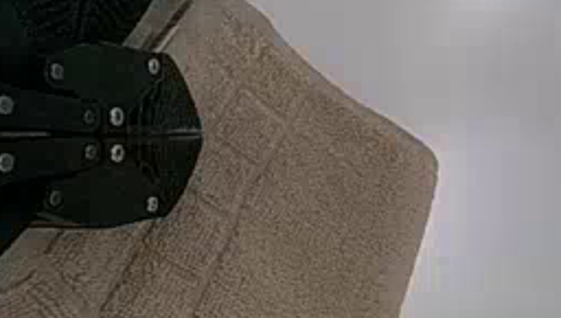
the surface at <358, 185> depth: 26 cm
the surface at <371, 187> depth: 26 cm
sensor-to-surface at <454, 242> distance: 32 cm
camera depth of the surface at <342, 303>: 25 cm
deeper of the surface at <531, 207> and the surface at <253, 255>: The surface at <531, 207>
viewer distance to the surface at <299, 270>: 24 cm
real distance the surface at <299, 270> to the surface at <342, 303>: 3 cm
